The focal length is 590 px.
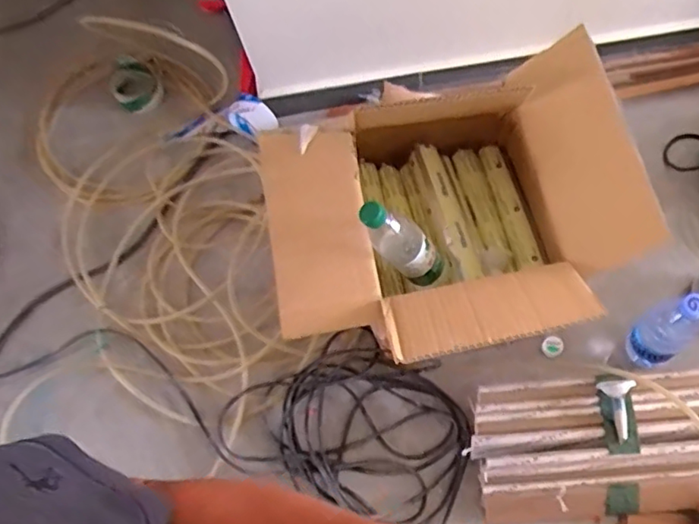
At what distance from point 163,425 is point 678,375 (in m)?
0.81

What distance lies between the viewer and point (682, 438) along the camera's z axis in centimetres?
74.6

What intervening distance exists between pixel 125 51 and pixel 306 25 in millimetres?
443

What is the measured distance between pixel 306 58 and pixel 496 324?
0.66 m

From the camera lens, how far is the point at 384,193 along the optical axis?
1.02 m

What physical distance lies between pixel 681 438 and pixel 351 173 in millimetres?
592

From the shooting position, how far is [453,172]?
102.1cm

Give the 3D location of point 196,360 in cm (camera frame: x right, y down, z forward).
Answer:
(-23.9, 16.0, 99.2)

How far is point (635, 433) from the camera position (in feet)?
2.44

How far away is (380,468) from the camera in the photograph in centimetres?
89.5

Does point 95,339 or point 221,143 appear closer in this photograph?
point 95,339

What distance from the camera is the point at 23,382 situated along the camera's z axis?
41.78 inches

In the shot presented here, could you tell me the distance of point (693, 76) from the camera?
108.6 cm

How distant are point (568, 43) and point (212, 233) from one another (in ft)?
2.21

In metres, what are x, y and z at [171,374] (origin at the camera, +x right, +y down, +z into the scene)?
(-0.277, 0.182, 0.989)

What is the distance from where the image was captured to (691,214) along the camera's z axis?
109.0 centimetres

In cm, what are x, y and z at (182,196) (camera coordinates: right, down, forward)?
(-29.4, -11.7, 113.5)

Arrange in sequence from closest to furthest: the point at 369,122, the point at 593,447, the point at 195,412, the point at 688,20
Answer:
the point at 593,447, the point at 369,122, the point at 195,412, the point at 688,20

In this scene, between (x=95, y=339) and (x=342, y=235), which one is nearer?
(x=342, y=235)

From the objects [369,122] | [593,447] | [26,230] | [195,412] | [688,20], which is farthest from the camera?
[26,230]

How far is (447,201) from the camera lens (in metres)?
0.96

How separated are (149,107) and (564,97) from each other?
830mm

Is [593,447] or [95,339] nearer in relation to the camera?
[593,447]
